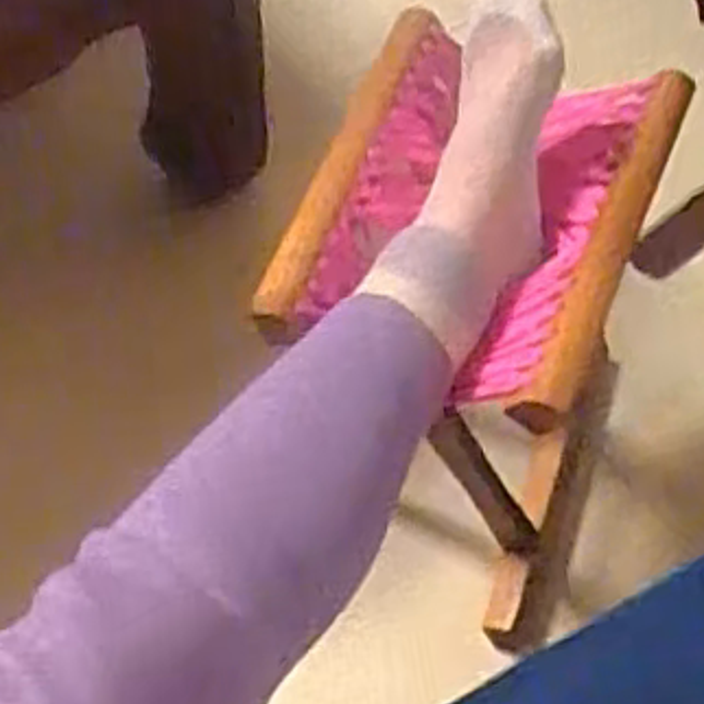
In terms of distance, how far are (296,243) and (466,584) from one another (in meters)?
0.40

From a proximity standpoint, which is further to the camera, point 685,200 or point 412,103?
point 685,200

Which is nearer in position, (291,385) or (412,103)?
(291,385)

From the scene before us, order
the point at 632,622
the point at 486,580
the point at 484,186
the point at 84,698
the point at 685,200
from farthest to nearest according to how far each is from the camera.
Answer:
1. the point at 685,200
2. the point at 486,580
3. the point at 484,186
4. the point at 632,622
5. the point at 84,698

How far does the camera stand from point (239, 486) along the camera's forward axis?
0.66m

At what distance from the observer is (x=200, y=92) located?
1304 millimetres

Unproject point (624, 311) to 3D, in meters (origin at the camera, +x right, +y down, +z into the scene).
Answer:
(0.262, -0.038, 1.234)

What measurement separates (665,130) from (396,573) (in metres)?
0.43

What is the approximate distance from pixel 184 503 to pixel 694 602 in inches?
9.81

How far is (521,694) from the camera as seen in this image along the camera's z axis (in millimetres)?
557

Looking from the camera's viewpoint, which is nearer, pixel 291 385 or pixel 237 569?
pixel 237 569

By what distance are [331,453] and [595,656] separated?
0.20 meters

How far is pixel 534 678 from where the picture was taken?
562mm

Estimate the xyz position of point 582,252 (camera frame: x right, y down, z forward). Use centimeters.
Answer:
(14.9, -6.4, 82.9)

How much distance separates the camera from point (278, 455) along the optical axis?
68.5 cm

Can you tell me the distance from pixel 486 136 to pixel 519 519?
0.37 meters

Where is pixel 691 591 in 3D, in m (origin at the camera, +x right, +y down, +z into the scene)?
(0.154, 0.108, 0.574)

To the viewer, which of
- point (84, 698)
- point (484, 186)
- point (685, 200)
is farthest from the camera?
point (685, 200)

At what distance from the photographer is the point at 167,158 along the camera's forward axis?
136.7cm

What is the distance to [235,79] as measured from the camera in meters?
1.29

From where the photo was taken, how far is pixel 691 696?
21.50 inches

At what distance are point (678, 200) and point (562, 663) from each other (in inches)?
28.41

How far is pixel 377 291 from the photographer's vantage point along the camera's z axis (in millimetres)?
776
